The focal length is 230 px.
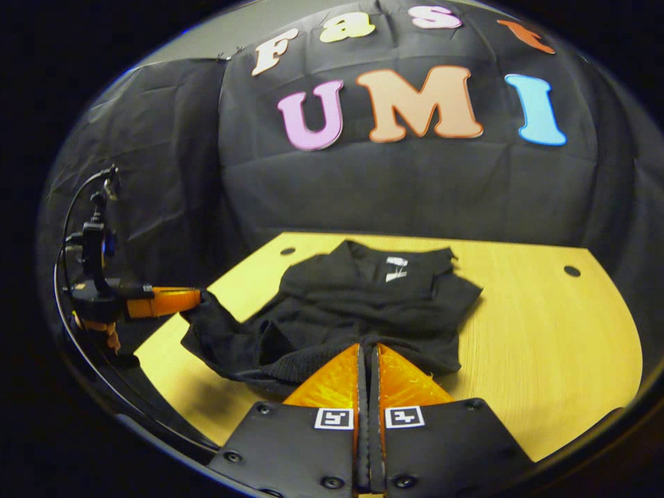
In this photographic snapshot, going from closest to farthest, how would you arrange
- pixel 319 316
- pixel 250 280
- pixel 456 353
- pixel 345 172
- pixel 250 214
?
pixel 456 353 < pixel 319 316 < pixel 250 280 < pixel 345 172 < pixel 250 214

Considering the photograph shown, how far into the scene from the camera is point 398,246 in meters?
0.665

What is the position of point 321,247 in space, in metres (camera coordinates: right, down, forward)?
(-0.035, -0.006, 0.758)

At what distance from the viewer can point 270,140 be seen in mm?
816

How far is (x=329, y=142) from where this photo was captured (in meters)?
0.726

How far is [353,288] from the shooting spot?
0.463 metres

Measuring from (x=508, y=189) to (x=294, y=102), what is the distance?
0.805 m

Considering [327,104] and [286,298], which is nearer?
[286,298]

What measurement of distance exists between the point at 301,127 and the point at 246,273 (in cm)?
61.2

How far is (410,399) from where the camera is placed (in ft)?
0.239

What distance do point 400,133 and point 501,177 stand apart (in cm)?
35.1

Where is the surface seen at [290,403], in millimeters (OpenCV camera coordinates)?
(-21, 74, 76)

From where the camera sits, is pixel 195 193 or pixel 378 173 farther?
pixel 195 193

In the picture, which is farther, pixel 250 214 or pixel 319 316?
pixel 250 214

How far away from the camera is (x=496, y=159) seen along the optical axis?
507 mm

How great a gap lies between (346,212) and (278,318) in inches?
21.99

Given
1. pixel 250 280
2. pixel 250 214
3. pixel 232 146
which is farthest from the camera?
pixel 250 214

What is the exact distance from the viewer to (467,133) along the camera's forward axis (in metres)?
0.514

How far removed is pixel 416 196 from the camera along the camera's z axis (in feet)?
2.317

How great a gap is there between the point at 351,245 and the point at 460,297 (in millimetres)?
363

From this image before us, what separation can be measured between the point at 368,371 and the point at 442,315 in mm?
304

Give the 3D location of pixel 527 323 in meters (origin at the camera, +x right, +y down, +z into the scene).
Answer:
(0.365, 0.150, 0.289)

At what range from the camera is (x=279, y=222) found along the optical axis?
40.88 inches
